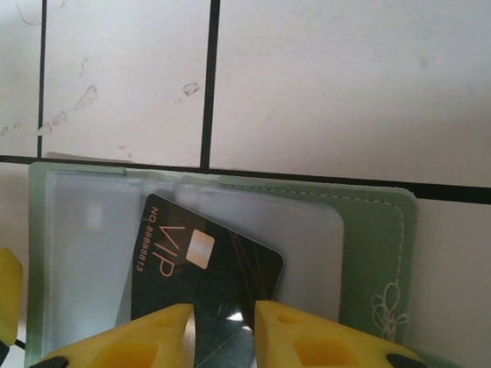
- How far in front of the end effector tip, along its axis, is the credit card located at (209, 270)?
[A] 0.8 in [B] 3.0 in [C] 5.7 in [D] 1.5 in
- [A]
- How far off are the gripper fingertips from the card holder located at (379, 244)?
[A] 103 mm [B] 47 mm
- [B]
